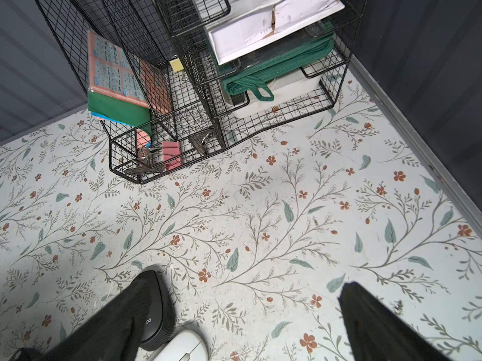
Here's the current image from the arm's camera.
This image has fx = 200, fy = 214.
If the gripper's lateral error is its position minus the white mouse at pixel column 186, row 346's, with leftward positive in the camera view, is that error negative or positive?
Negative.
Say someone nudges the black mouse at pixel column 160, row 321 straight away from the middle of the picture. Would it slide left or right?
Left.
